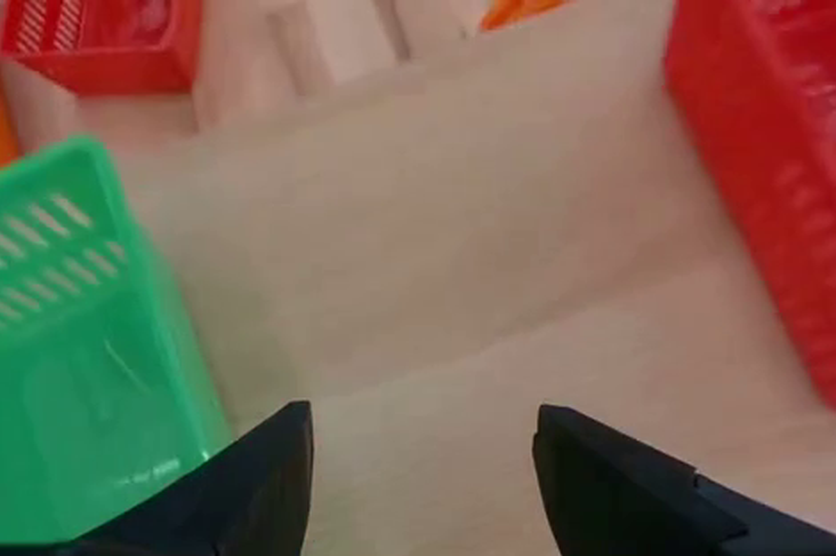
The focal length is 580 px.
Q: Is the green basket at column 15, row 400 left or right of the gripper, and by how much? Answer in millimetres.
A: 134 mm to the left.
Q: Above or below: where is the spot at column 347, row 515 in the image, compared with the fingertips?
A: Below.
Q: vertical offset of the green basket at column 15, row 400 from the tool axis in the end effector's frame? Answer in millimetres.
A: 38 mm down.
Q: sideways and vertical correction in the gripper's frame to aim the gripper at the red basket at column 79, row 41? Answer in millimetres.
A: 214 mm to the left; 99 mm up.
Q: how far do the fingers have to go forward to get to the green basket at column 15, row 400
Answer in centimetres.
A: 7.8 cm.
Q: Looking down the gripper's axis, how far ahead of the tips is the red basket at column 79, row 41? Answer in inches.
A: 13.3 in.
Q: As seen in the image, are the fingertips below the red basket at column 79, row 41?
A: Yes.
